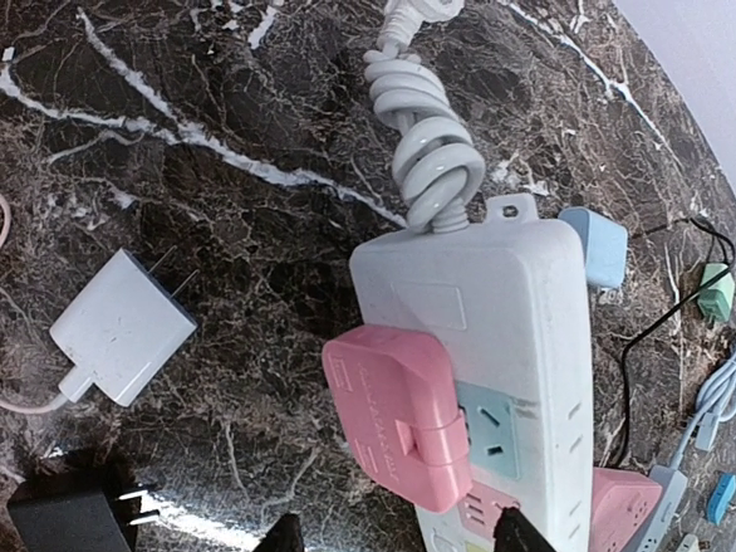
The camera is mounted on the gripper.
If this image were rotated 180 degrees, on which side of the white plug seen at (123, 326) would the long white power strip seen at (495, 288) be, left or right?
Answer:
left
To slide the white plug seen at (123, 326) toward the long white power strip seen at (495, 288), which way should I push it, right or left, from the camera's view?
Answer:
right
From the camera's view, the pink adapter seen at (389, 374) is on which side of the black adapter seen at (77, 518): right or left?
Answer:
right
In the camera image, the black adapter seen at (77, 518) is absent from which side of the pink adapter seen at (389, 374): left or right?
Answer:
right
